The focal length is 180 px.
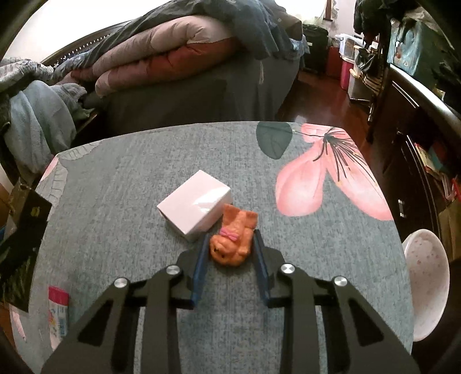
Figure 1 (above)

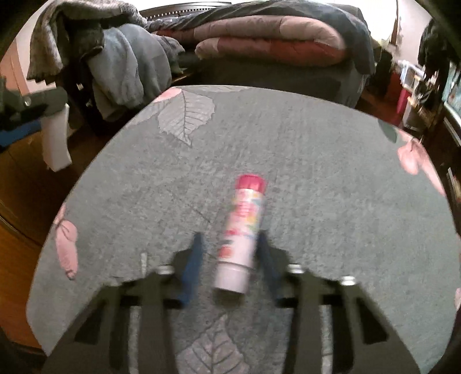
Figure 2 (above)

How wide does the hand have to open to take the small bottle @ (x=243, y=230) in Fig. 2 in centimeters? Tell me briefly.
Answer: Somewhere near 2.1 cm.
